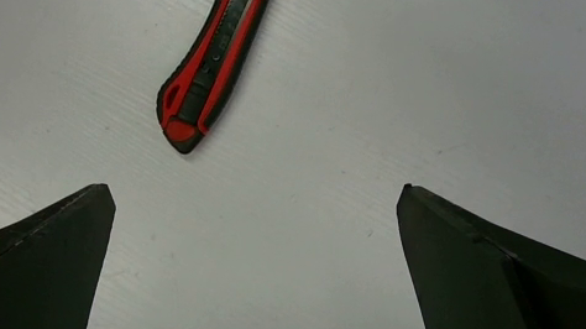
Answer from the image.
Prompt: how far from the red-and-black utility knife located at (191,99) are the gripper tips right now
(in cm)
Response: 15.7cm.

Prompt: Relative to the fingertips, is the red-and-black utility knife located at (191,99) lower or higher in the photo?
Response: Higher.

